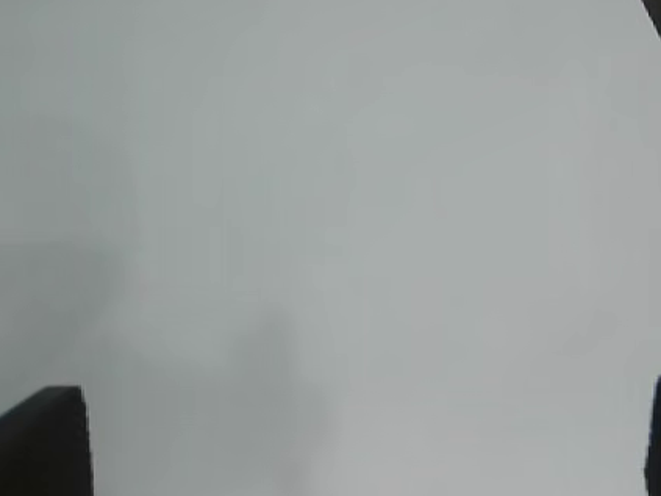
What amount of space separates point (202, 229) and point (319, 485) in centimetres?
16.1

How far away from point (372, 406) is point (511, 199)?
0.148 metres

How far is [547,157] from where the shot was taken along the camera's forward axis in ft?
1.502

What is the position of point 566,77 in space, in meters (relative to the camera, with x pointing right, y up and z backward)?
(0.148, 0.107, -0.500)

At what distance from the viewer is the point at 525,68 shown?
50.9 centimetres

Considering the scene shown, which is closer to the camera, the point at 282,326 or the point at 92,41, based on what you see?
the point at 282,326

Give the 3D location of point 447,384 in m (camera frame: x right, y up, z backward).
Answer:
(0.054, -0.063, -0.369)

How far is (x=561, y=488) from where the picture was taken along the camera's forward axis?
33.5 cm

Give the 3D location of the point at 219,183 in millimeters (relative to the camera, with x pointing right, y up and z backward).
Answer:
(-63, 37, -460)

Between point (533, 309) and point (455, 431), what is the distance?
0.255 feet

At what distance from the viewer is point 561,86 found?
49.5 centimetres

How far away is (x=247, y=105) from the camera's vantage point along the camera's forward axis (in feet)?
1.649

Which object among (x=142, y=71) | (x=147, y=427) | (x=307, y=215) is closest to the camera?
(x=147, y=427)

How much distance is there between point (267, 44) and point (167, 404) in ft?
0.888

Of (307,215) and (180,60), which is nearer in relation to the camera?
(307,215)

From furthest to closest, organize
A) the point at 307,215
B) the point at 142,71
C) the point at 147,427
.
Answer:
the point at 142,71, the point at 307,215, the point at 147,427

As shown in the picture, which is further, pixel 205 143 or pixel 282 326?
pixel 205 143

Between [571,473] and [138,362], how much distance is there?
0.666 ft

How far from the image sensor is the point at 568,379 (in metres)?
0.367

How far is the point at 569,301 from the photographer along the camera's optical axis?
39.4 centimetres

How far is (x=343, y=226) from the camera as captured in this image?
43.4 cm

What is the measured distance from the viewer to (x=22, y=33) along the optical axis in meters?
0.563

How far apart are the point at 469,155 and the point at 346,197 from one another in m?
0.078
